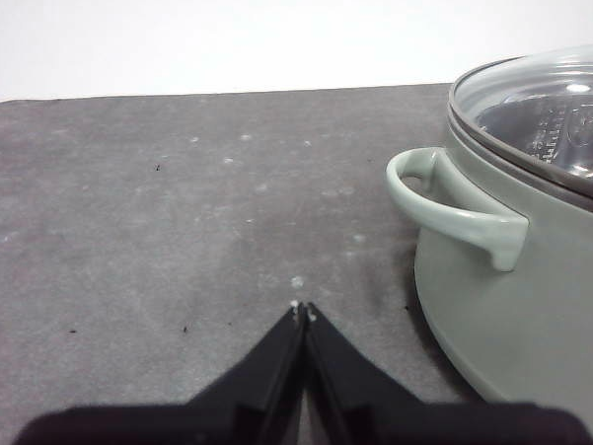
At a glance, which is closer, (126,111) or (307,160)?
(307,160)

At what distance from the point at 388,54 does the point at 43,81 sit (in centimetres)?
54.2

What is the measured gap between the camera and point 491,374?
0.200 meters

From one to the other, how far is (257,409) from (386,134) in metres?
0.519

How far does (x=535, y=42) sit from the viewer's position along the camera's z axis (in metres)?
0.721

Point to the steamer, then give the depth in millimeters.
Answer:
[533, 316], 172 millimeters

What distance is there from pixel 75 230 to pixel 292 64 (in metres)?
0.453

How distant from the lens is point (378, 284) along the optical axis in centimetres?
32.2

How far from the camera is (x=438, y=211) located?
174mm

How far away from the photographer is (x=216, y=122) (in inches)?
24.46

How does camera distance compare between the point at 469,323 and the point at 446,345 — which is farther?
the point at 446,345

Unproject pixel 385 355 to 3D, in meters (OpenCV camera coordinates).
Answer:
(0.053, 0.080, 0.268)

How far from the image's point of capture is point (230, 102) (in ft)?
2.285

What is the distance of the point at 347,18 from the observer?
68.7cm

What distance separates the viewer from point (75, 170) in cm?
50.5

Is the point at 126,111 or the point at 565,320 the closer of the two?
the point at 565,320

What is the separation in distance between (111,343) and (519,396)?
0.233 meters

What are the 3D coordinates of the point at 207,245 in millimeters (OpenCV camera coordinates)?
(-74, 19, 373)
